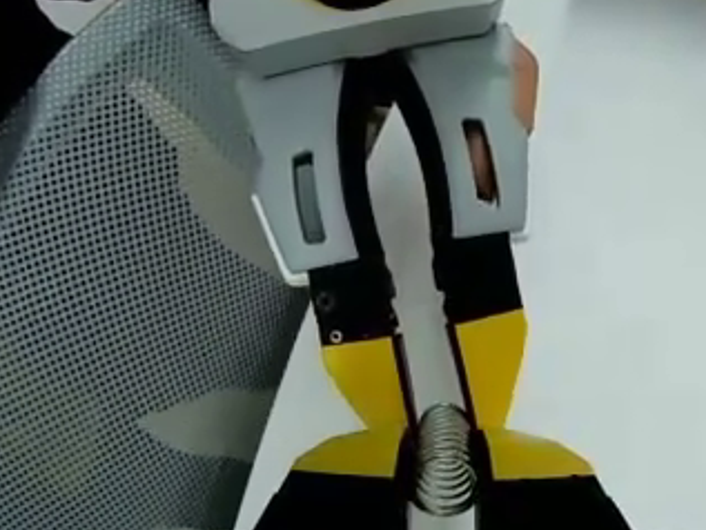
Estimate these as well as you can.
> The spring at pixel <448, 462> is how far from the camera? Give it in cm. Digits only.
10.8
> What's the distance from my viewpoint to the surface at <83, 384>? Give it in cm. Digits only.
19.7
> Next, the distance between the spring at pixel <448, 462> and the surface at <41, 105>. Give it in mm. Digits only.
204
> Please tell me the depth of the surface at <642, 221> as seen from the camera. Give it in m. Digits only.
0.235
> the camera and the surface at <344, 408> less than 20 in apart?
yes
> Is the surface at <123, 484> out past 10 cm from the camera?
yes
